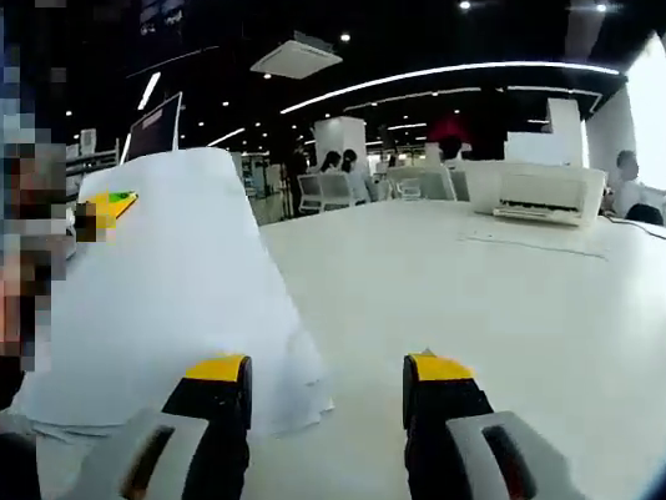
Q1. how far away is the desk at (526,309) from the spot at pixel (449,82)
Answer in inches. Use a full sentence.
A1. A straight line from the spot at pixel (449,82) to the desk at (526,309) would be 216.7 inches long.

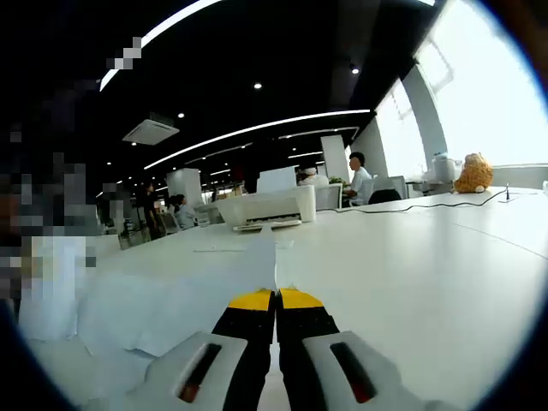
Q2. how far away is the white printer at (265,206) from the broad white tabletop at (411,265)
Answer in inches. Use a full sentence.
A2. A straight line from the broad white tabletop at (411,265) to the white printer at (265,206) would be 24.7 inches long.

